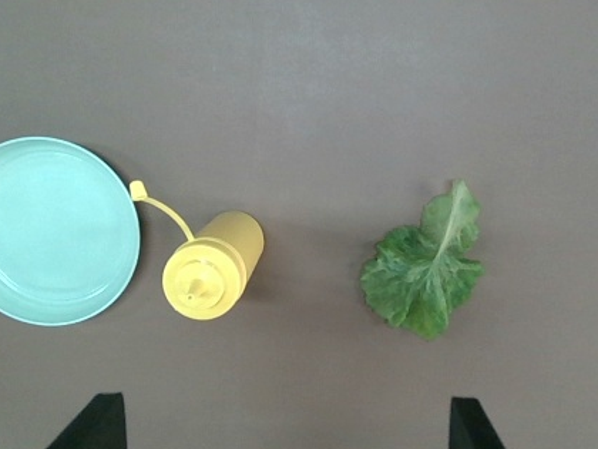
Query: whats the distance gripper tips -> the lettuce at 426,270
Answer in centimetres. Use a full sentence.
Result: Distance from the claw tips to the lettuce at 426,270 is estimated at 42.9 centimetres.
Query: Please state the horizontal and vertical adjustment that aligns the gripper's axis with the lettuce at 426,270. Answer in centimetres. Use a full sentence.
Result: To line the gripper up with the lettuce at 426,270 in its own frame, it should move 11.6 centimetres right and 5.0 centimetres down.
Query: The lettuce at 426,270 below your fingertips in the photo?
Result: No.
